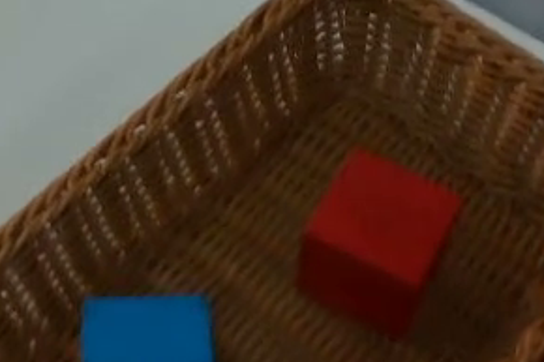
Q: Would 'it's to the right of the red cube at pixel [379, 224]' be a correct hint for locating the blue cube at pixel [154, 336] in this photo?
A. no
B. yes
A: A
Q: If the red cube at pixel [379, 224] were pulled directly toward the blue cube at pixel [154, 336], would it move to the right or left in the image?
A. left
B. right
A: A
